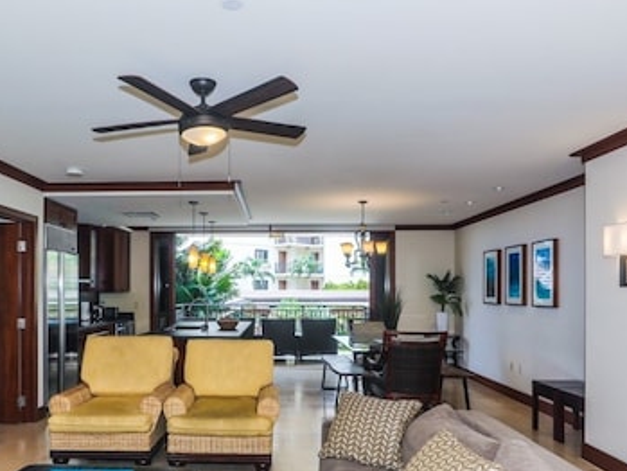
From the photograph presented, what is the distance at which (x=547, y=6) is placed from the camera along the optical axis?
2426 mm

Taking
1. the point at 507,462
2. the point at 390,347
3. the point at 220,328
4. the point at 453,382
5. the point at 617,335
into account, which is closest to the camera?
the point at 507,462

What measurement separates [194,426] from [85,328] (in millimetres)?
3564

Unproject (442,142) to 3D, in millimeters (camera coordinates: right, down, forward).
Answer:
(988, -708, 4552)

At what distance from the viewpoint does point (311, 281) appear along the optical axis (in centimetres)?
1567

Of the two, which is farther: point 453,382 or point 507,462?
point 453,382

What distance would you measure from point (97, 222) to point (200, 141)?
20.2ft

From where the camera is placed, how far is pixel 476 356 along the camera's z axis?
28.6 ft

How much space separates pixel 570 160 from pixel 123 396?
4431 mm

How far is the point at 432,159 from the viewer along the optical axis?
5108 millimetres

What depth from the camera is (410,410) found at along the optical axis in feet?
10.1

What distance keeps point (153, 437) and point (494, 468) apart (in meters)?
2.81

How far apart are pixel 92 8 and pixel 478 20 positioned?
161 centimetres

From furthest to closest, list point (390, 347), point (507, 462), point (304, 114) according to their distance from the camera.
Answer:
point (390, 347)
point (304, 114)
point (507, 462)

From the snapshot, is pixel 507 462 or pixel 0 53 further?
pixel 0 53

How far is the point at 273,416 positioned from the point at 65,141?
263 cm

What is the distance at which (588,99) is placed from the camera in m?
3.60

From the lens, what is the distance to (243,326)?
24.0 ft

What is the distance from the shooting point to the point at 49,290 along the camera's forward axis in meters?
5.63

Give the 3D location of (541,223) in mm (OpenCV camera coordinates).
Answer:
(2621, -107, 6824)

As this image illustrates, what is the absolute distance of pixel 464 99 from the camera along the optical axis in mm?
3519

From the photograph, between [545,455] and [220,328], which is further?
[220,328]

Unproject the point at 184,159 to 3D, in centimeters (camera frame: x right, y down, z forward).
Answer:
(-117, -67, 491)
